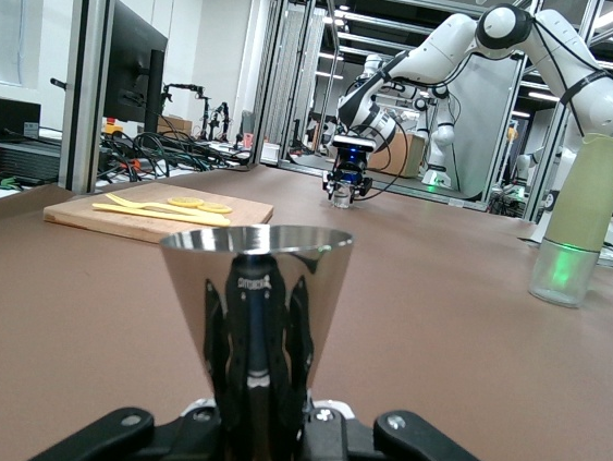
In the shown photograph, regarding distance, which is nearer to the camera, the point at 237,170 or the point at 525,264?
the point at 525,264

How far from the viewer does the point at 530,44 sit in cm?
98.0

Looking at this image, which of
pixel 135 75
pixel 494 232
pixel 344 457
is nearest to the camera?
pixel 344 457

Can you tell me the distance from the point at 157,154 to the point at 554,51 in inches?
42.07

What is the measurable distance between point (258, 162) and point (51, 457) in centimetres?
177.8

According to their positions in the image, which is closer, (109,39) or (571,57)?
(109,39)

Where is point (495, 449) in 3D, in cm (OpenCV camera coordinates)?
(11.3, 13.0, 25.1)

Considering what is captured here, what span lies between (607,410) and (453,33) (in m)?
0.956

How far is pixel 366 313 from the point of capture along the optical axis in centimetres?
42.1

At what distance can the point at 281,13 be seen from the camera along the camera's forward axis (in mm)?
1705

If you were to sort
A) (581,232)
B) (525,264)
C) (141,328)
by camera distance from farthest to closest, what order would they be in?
(525,264) > (581,232) > (141,328)

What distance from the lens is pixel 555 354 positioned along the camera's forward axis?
1.353 feet

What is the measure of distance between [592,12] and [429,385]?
5.957ft

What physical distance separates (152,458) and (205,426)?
0.016 metres

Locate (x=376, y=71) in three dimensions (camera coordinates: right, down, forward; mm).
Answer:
(183, -419, 1102)

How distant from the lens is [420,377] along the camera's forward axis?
31.7cm

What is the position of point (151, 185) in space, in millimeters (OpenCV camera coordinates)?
(-285, -83, 771)

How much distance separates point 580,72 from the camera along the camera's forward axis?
95.0cm

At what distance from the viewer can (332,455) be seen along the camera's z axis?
0.094 m

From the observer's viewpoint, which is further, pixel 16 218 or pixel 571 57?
pixel 571 57

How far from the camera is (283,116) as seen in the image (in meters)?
2.486

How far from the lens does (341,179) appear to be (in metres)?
1.056

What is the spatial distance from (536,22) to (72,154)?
3.316ft
